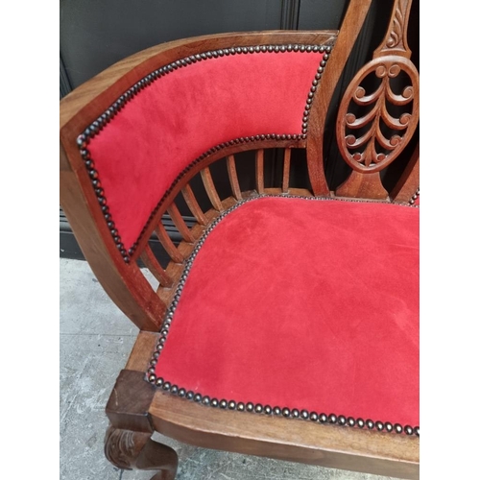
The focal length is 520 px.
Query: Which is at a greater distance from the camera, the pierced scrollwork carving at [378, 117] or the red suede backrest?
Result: the pierced scrollwork carving
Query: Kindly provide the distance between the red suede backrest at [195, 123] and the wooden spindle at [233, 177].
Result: about 18.6 centimetres
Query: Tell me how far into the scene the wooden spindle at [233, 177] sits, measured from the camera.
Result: about 97.9 centimetres
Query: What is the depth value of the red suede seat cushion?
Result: about 76.8 centimetres
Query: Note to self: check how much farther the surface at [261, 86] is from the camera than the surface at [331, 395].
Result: about 19.1 centimetres
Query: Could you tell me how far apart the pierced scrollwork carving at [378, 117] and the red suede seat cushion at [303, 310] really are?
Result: about 41.1 centimetres
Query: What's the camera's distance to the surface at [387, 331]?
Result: about 74.6 centimetres
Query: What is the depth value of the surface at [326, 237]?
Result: about 88.3 centimetres
